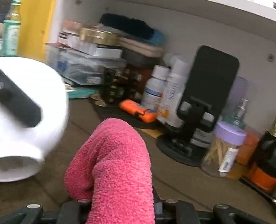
1. Based on this photo, what's the distance between the purple-lidded jar at pixel column 226, row 149 and the black stand at pixel column 201, row 102?
about 0.076m
2. What's the extra depth of the purple-lidded jar at pixel column 226, row 149 beyond the folded pink cloth at pixel column 118, row 170?
about 0.197m
3. At what distance from the camera does the black stand at pixel column 201, row 102 appear?
about 0.328m
4. Camera distance of the point at column 187, row 68?
about 0.418m
